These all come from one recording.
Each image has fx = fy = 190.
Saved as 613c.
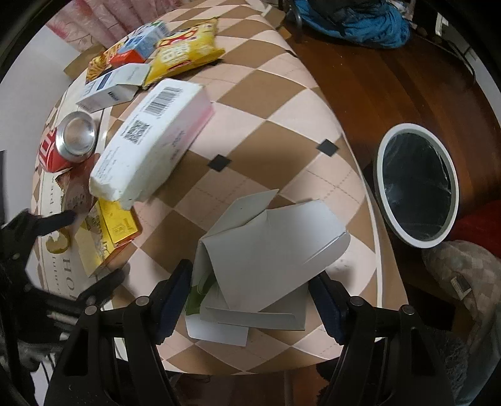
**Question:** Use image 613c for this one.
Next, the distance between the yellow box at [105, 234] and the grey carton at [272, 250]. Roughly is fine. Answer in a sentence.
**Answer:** As the crow flies, the yellow box at [105, 234] to the grey carton at [272, 250] is 14 cm.

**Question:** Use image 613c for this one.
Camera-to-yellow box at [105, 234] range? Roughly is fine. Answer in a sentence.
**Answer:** The depth of the yellow box at [105, 234] is 13 cm.

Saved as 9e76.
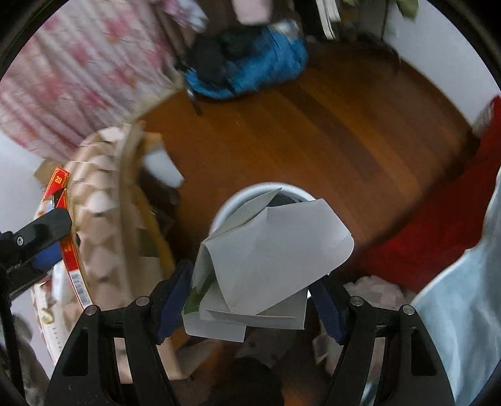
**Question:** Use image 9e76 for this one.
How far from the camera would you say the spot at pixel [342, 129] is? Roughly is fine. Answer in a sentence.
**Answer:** The spot at pixel [342, 129] lies at roughly 70 cm from the camera.

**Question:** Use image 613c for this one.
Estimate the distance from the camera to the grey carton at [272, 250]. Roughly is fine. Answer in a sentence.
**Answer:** Seen from the camera, the grey carton at [272, 250] lies at a depth of 10 cm.

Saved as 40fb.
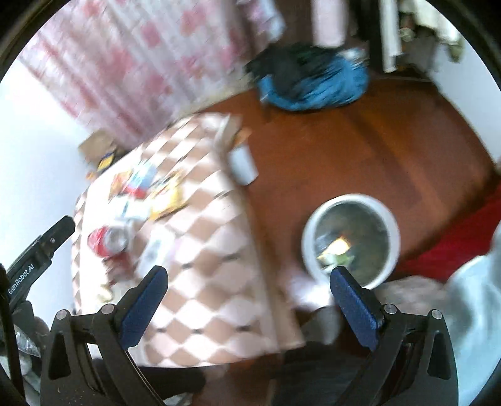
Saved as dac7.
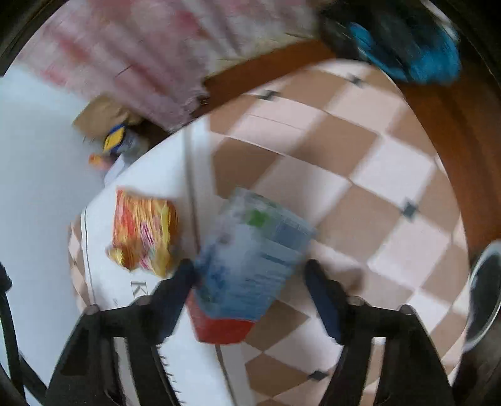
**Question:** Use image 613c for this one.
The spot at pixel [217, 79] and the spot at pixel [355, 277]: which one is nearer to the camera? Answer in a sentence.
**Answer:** Comparing the spot at pixel [217, 79] and the spot at pixel [355, 277], the smaller distance from the camera belongs to the spot at pixel [355, 277].

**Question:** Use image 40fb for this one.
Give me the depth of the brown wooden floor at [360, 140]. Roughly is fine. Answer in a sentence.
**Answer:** The distance from the camera to the brown wooden floor at [360, 140] is 80 cm.

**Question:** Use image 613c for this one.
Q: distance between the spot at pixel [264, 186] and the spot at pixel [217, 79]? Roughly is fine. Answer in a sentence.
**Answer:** distance from the spot at pixel [264, 186] to the spot at pixel [217, 79] is roughly 11 cm

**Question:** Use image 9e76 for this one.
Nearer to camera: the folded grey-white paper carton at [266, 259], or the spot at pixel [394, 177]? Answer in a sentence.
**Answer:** In the comparison between the folded grey-white paper carton at [266, 259] and the spot at pixel [394, 177], the closer to the camera is the folded grey-white paper carton at [266, 259].

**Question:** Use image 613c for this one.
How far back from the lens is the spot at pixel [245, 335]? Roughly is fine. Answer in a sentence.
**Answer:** The spot at pixel [245, 335] appears at a camera distance of 11 cm.

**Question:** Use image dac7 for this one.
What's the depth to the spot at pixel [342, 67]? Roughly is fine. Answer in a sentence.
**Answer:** Relative to the camera, the spot at pixel [342, 67] sits at a depth of 13 cm.

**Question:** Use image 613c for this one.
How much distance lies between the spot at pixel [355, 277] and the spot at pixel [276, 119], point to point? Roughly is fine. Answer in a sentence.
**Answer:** The real-world distance between the spot at pixel [355, 277] and the spot at pixel [276, 119] is approximately 12 cm.

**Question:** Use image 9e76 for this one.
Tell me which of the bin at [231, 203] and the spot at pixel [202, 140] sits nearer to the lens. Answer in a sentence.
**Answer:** Comparing the bin at [231, 203] and the spot at pixel [202, 140], the smaller distance from the camera belongs to the bin at [231, 203].

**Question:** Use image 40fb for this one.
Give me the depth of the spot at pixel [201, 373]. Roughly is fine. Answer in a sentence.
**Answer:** The range from the camera to the spot at pixel [201, 373] is 48 cm.

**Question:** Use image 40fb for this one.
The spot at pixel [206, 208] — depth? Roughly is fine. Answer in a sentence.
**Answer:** The camera's distance to the spot at pixel [206, 208] comes out to 36 cm.

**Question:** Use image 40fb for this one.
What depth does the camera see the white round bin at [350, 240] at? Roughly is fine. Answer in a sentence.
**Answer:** In camera coordinates, the white round bin at [350, 240] has a depth of 60 cm.

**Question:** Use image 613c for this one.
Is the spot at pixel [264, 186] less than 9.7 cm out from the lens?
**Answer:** no

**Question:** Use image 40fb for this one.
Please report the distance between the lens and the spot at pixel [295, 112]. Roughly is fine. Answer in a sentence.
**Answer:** Along the camera's viewing axis, the spot at pixel [295, 112] is 94 cm out.

